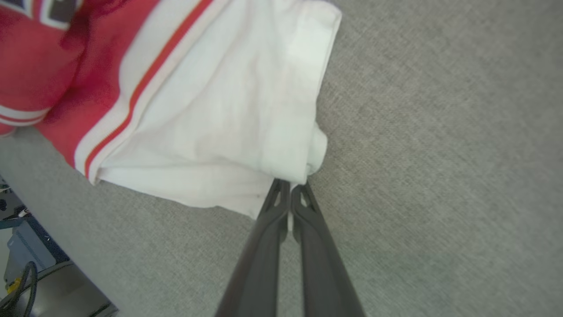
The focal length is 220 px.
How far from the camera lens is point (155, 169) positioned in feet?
0.389

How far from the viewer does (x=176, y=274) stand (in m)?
0.134

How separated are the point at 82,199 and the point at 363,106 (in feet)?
0.607

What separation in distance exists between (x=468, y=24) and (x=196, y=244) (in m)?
0.179

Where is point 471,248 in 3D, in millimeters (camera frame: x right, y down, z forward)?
(94, 45, 102)

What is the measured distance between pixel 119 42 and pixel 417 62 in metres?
0.151

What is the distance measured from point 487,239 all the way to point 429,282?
3.5 centimetres

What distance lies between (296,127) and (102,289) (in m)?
0.191

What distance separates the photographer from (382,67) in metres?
0.100

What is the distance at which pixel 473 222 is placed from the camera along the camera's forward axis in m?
0.101

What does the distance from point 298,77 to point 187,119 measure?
0.192 ft

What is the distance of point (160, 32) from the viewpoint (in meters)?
0.107

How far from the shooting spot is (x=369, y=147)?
104mm

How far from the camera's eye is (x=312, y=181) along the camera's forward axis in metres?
0.110

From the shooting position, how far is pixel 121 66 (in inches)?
4.50

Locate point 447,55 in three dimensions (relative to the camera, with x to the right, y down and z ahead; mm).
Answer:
(77, -47, 97)

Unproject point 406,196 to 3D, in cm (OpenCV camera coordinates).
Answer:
(6.1, 1.9, 10.4)

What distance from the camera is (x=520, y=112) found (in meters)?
0.095
